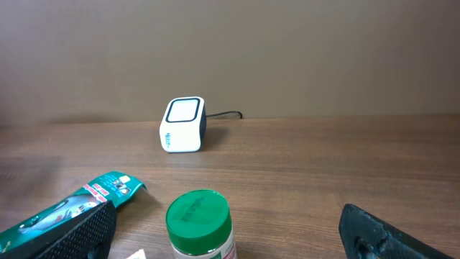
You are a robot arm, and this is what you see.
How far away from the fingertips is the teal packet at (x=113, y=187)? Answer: 13.2 inches
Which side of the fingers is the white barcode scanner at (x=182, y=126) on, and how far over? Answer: Left 3.9 inches
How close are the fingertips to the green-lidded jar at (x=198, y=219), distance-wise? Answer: 5.7 inches
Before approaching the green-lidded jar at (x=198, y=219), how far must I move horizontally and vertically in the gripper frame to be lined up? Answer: Left 1.1 inches and down 4.0 inches
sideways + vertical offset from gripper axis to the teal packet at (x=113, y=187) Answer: Left 7.2 inches and down 6.6 inches
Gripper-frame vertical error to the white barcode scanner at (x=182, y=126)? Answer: Down 5.2 inches
